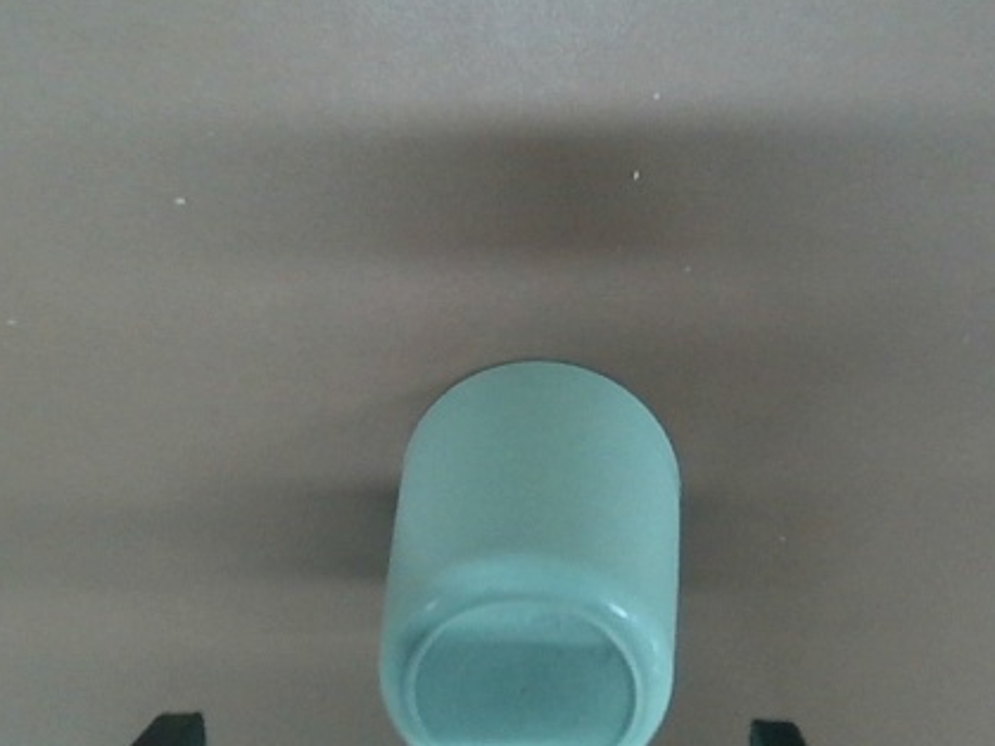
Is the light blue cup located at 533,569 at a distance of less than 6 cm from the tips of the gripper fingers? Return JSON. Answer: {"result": true}
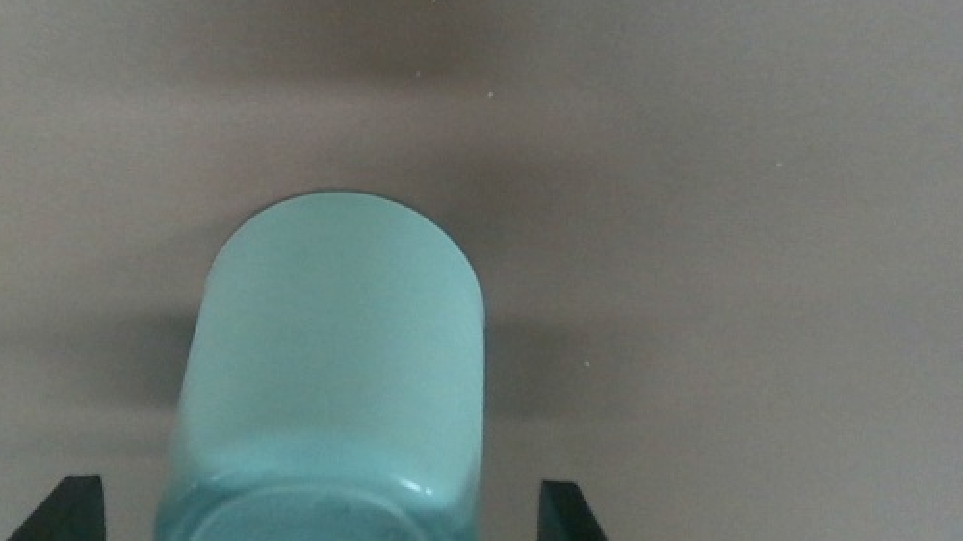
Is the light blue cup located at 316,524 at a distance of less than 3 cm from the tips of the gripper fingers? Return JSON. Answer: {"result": false}
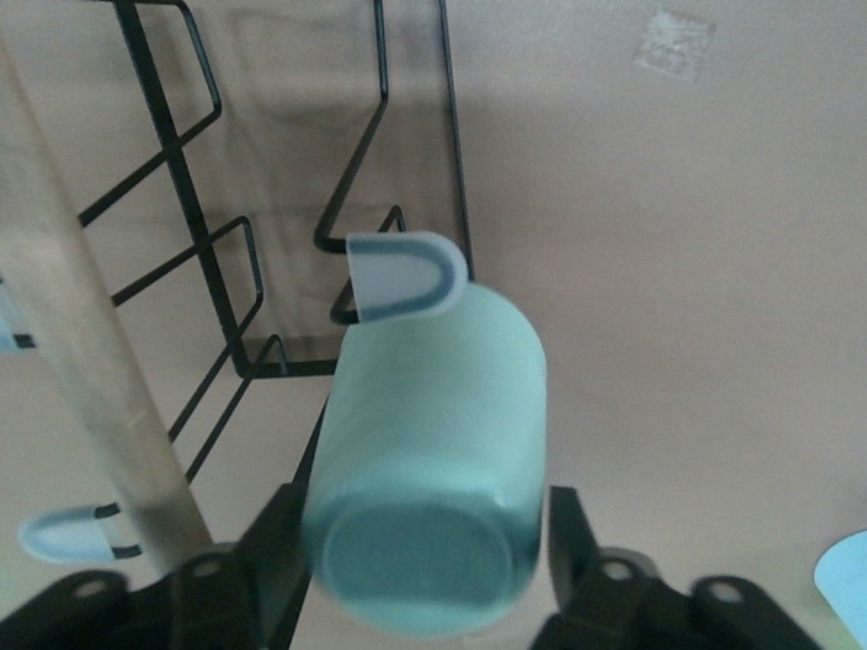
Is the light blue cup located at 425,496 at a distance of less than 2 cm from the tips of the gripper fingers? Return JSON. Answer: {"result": false}
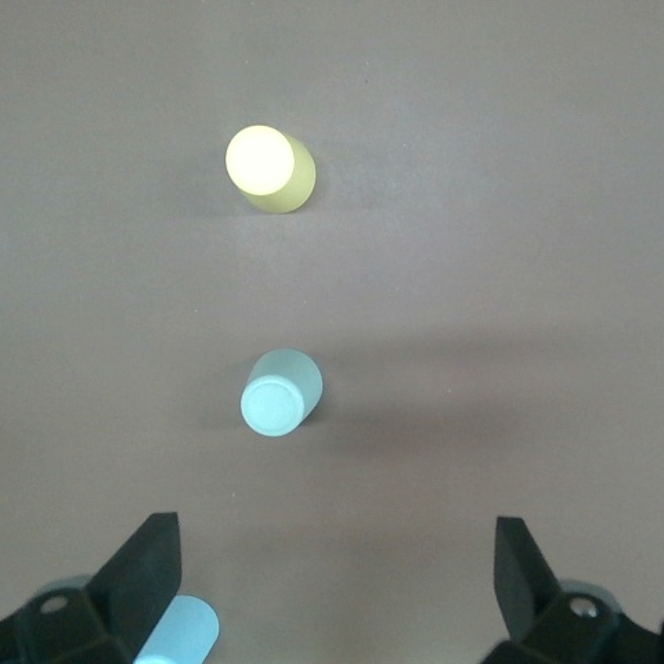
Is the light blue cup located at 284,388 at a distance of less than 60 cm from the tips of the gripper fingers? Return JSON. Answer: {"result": true}
